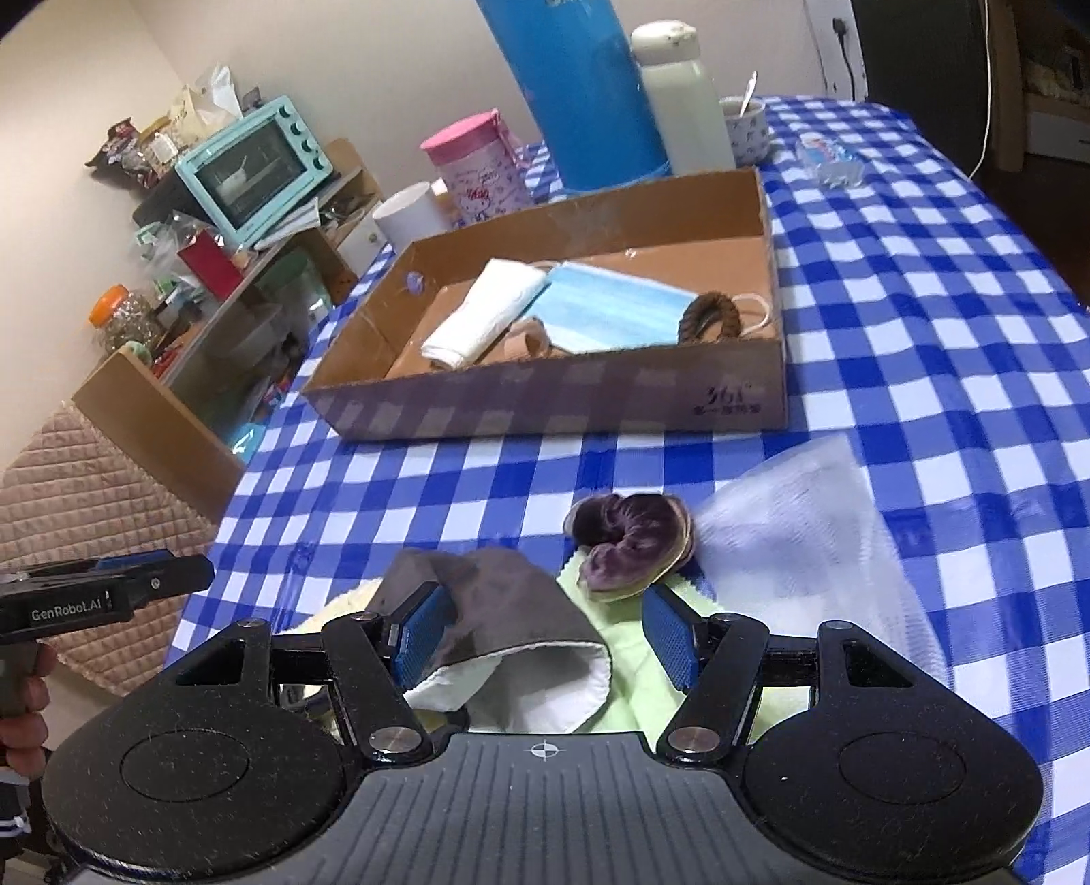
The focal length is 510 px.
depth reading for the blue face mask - 38.7 cm
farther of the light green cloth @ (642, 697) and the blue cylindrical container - the blue cylindrical container
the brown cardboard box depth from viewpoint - 38.1 cm
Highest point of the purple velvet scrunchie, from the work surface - 3.8 cm
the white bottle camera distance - 37.3 cm
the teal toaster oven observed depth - 94.8 cm
